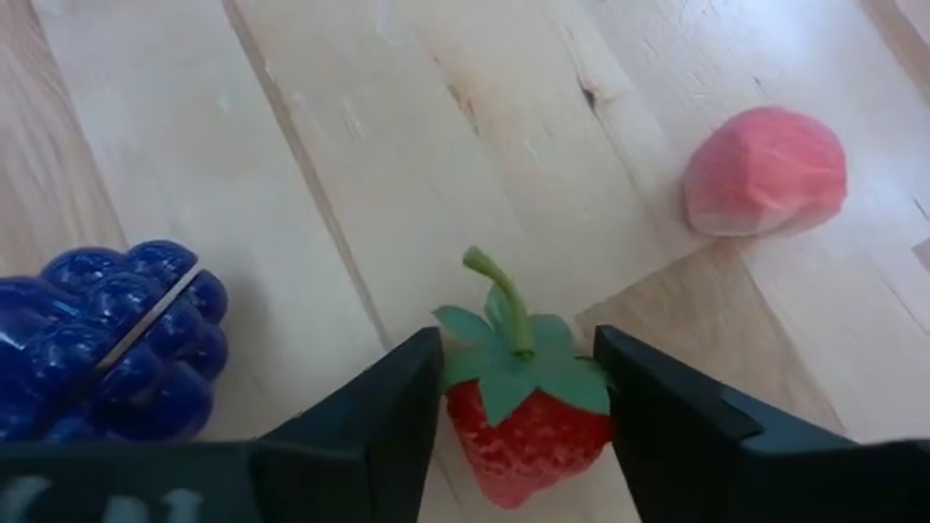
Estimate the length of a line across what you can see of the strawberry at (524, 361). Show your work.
Actual size: about 3.0 cm
Endpoints: (446, 400), (571, 338)
Size in pixels = sqrt((571 - 446)^2 + (400 - 338)^2) = 140 px
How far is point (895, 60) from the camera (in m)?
0.135
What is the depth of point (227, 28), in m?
0.125
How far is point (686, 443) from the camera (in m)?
0.067
